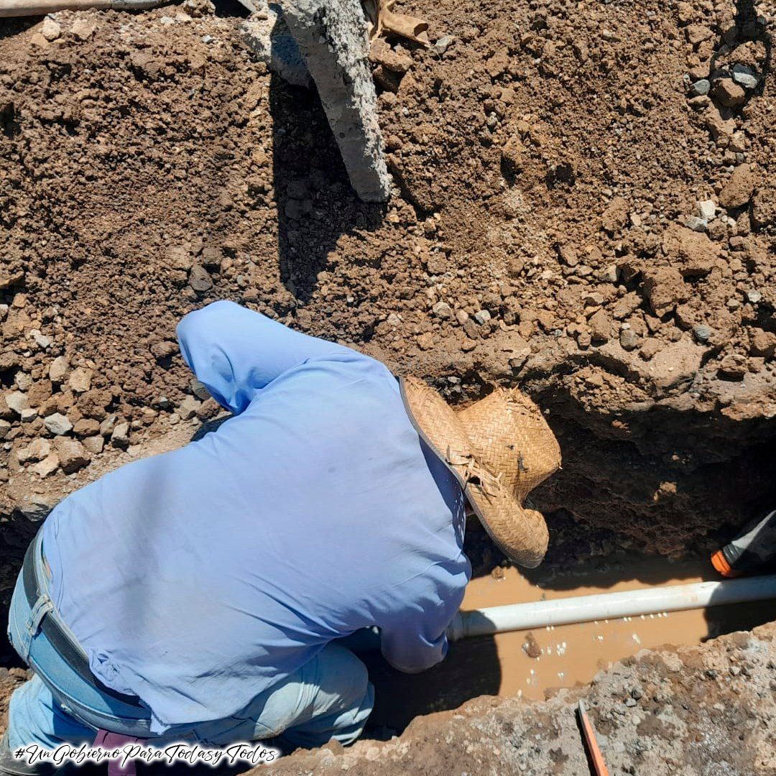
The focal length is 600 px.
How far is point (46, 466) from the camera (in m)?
2.111
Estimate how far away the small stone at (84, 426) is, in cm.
217.0
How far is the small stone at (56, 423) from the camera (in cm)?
215.8
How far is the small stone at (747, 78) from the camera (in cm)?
193.3
